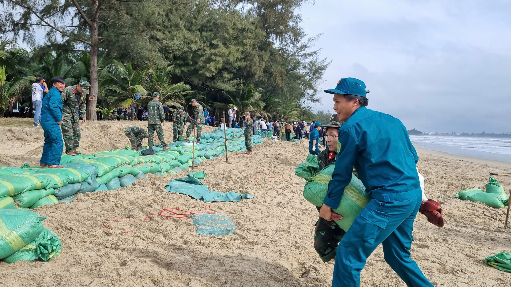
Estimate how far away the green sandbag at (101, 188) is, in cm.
520.3
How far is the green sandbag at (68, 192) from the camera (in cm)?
450.8
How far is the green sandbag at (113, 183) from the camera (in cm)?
545.7
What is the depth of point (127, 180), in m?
5.74
